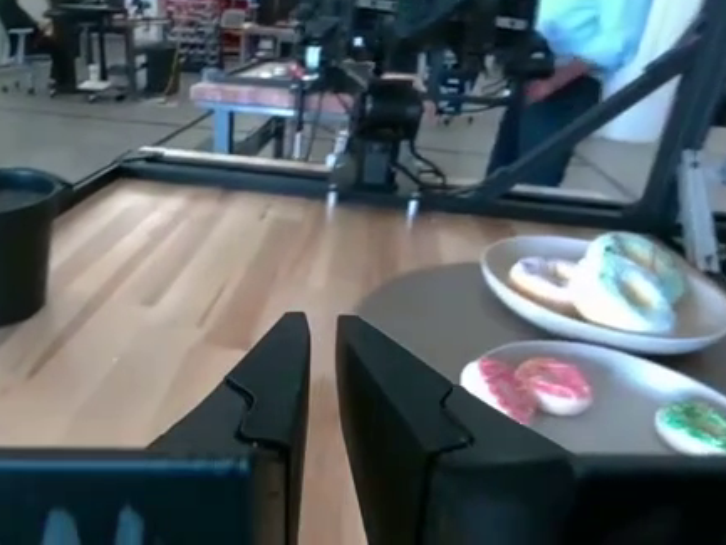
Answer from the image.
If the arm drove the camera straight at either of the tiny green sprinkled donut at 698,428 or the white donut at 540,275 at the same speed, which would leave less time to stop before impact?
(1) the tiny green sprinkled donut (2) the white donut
1
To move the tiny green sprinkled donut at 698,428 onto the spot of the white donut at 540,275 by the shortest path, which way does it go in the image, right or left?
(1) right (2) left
2
